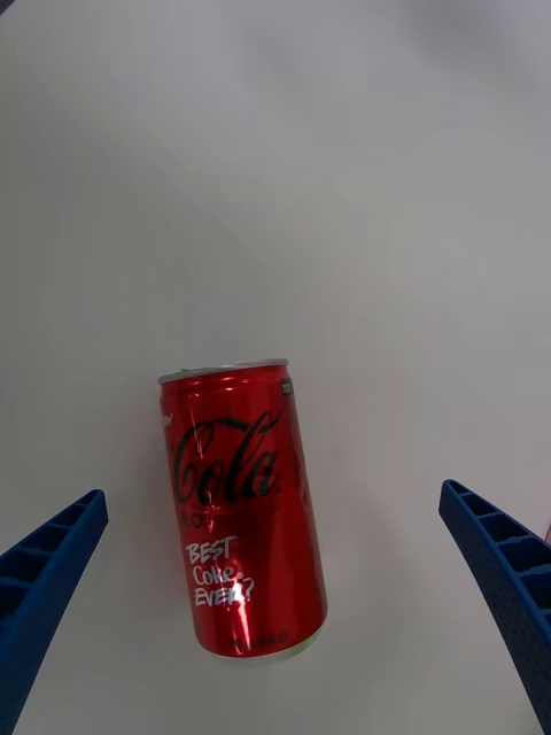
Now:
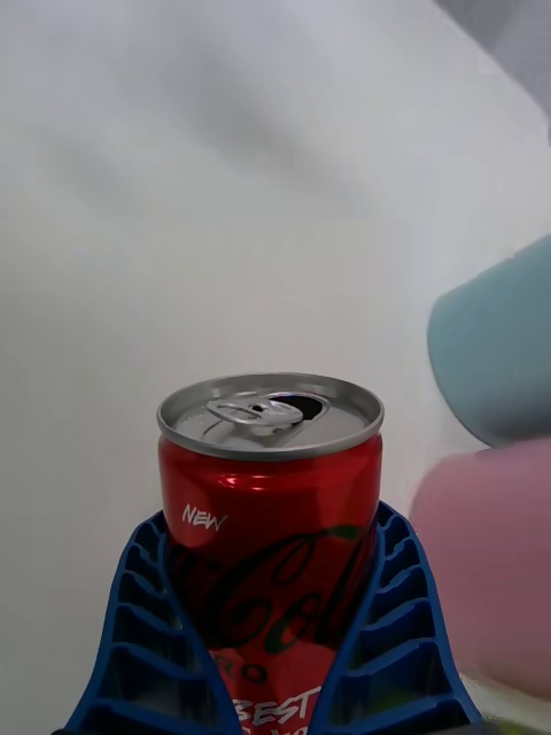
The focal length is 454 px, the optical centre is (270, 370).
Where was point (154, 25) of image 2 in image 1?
out of view
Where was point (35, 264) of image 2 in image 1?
[210, 166]
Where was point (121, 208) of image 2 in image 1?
[306, 112]
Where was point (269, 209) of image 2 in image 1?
[469, 133]
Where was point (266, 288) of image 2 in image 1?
[448, 230]
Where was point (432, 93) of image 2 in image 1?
out of view
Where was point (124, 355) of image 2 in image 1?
[285, 282]
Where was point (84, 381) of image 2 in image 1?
[242, 304]
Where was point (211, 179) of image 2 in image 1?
[410, 87]
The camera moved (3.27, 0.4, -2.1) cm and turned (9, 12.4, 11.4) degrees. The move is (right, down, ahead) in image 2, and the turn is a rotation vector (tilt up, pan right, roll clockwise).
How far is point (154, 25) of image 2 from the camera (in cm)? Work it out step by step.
In image 1: out of view, so can't triangulate
Depth by eye ≈ 33.3 cm
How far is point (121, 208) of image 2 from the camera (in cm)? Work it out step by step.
In image 1: (306, 112)
Lens distortion: small
Corrected for the turn = (306, 112) rotated by (-9, -12.4, -11.4) degrees = (166, 203)
Disparity in x = 166 - 121 = 45 px
Pixels from centre = 166 - 270 = -104 px
Depth = (focal length × move right - pixels from centre × move ahead) / disparity = (454 × 3.27 - (-104) × (-2.1)) / 45 = (1484.58 - 218.4) / 45 = 1266.18 / 45 = 28.1 cm
